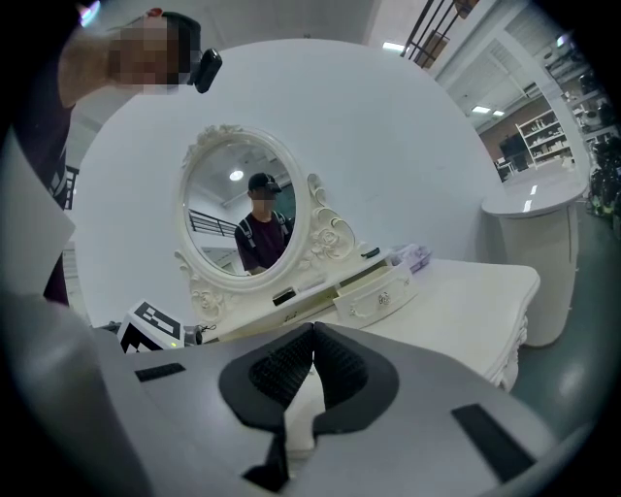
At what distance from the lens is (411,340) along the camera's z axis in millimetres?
179

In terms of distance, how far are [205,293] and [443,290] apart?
0.709m

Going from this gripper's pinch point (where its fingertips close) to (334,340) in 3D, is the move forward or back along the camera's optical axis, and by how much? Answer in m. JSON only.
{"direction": "back", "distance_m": 0.025}

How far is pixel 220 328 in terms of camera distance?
15.53 inches

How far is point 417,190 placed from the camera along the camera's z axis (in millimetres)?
535

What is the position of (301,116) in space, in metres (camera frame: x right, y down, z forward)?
(-0.054, -0.567, 0.489)

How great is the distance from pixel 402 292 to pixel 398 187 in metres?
0.466

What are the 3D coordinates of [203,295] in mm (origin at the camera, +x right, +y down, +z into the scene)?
(-415, 166, 461)

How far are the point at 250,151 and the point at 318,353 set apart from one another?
69.2cm

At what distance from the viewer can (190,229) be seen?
1.636 feet

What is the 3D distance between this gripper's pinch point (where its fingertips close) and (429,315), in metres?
0.233

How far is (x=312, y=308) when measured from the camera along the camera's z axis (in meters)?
0.442

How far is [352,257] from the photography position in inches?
19.14

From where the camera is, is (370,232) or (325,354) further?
(370,232)

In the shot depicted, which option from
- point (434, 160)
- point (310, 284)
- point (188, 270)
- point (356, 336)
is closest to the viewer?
point (356, 336)

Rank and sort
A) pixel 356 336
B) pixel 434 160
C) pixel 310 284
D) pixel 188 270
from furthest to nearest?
pixel 434 160
pixel 188 270
pixel 310 284
pixel 356 336

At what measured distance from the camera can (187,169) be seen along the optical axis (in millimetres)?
461

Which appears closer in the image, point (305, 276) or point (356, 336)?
point (356, 336)

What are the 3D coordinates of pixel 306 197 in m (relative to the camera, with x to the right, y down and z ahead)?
(-0.027, -0.182, 0.477)

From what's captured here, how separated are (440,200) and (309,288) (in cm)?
71.4

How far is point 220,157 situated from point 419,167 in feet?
2.933

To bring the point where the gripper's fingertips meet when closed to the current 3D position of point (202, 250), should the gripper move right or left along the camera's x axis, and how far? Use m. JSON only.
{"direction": "left", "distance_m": 0.442}

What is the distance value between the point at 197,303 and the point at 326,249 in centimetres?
53.2

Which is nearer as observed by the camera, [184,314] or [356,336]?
[356,336]

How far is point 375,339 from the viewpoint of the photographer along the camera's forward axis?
7.7 cm

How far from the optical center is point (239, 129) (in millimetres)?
458

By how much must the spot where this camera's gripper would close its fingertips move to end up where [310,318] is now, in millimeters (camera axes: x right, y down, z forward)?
(-2, 150, 312)
